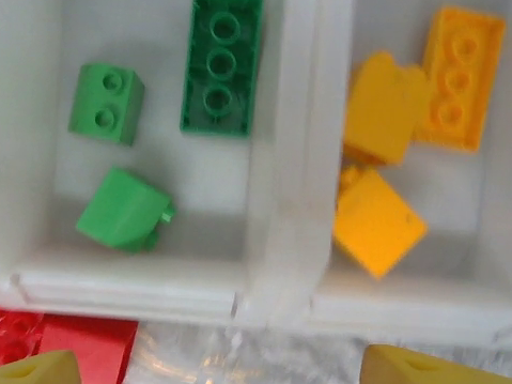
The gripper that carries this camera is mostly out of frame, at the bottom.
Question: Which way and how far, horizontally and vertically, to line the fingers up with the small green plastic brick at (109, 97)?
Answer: left 0.047 m and up 0.039 m

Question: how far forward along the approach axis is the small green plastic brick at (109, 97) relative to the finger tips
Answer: about 0.117 m

